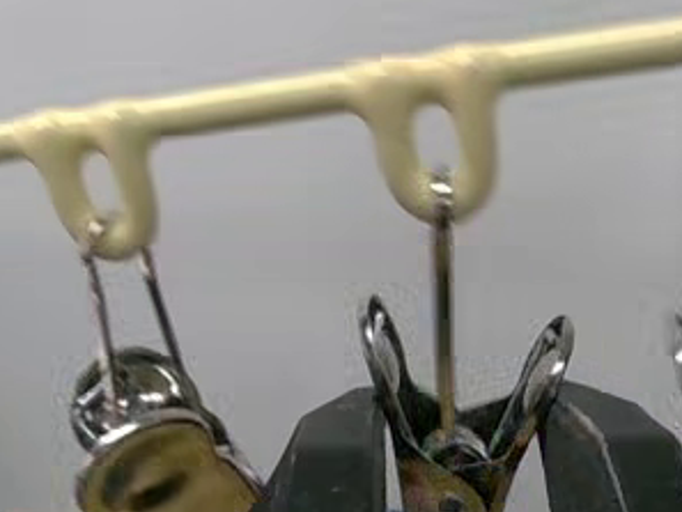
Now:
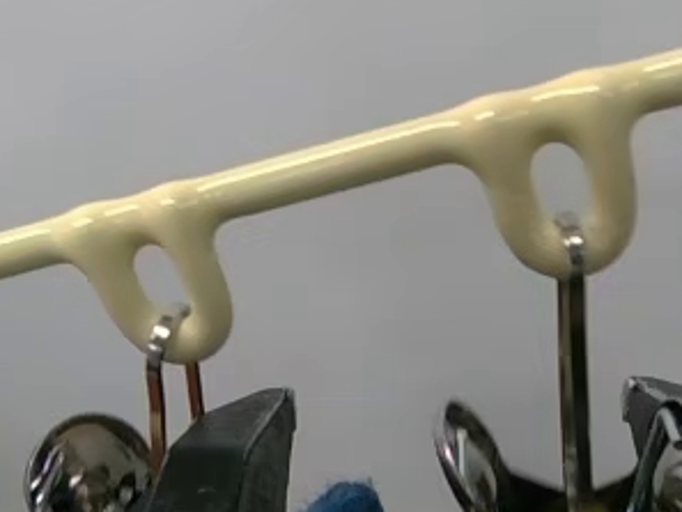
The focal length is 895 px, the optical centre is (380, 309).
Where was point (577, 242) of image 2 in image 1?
moved
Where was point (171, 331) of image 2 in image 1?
moved
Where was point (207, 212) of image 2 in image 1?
moved
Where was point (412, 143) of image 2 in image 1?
moved
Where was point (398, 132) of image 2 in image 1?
moved
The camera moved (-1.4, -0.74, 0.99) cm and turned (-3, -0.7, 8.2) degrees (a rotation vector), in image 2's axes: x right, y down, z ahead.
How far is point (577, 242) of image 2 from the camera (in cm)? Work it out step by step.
Match in image 1: it moved, so can't triangulate
Estimated depth ≈ 10.9 cm
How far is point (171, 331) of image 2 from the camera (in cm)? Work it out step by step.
Match in image 1: it moved, so can't triangulate
Estimated depth ≈ 11.8 cm
